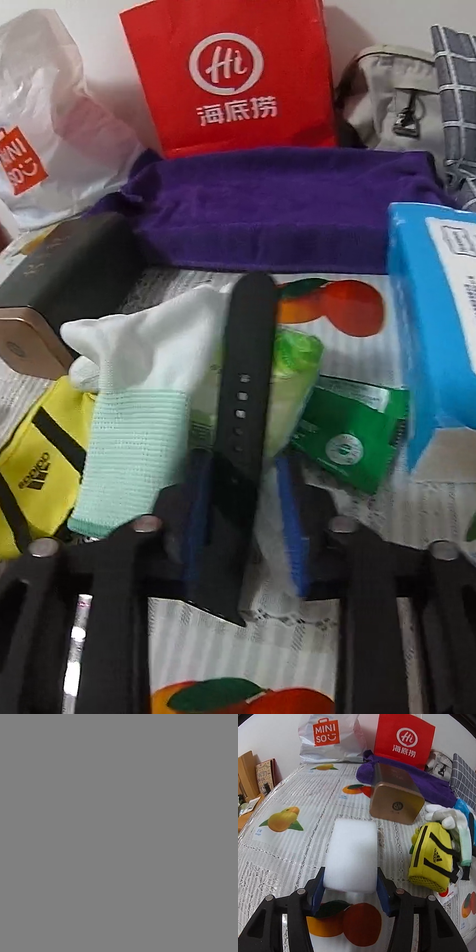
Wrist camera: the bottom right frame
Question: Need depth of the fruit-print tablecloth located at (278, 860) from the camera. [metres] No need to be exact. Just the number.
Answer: 0.12

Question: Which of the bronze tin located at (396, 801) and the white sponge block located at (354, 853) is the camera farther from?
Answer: bronze tin

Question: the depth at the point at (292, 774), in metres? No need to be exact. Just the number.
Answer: 0.28

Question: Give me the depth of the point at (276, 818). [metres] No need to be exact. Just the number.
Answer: 0.16

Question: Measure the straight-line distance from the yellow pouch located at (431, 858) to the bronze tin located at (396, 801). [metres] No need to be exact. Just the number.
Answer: 0.09

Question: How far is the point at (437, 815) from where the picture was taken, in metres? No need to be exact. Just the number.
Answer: 0.16

